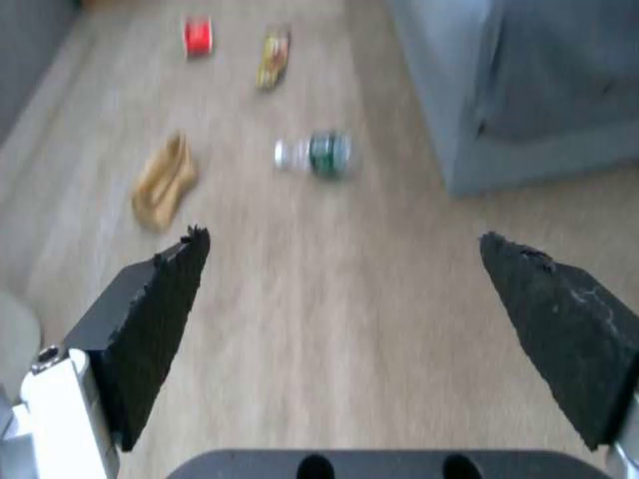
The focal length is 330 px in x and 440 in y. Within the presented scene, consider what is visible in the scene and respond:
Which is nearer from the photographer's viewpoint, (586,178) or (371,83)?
(586,178)

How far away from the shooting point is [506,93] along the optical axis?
38.4 centimetres

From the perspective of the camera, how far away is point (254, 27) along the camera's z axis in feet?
3.422

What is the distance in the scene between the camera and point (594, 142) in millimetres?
489

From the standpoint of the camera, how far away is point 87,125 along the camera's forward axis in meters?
0.973

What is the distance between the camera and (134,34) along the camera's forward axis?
1.213 meters

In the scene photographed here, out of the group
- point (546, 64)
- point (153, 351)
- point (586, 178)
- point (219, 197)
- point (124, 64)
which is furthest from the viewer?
point (124, 64)

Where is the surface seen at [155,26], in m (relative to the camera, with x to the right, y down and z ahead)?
(-0.624, -0.610, 1.208)

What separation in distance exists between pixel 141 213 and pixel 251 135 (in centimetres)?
28.1

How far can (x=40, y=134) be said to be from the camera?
100.2 cm

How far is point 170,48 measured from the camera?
1098 millimetres

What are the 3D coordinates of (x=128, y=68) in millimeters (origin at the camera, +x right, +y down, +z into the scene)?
(-658, -445, 1094)

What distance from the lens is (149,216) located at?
0.683 metres

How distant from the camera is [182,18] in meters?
1.191

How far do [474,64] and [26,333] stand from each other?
2.832ft

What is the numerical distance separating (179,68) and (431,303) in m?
0.944

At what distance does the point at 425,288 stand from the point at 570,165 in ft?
0.955

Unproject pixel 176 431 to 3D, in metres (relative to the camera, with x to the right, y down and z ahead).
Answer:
(-0.224, 0.219, 0.498)

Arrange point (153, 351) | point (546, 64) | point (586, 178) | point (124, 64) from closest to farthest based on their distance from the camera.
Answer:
1. point (153, 351)
2. point (546, 64)
3. point (586, 178)
4. point (124, 64)

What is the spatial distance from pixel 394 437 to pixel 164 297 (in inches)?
16.57

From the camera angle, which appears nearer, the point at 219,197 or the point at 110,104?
the point at 219,197

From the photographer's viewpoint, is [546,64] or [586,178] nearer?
[546,64]

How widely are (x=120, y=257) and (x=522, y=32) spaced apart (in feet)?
2.484
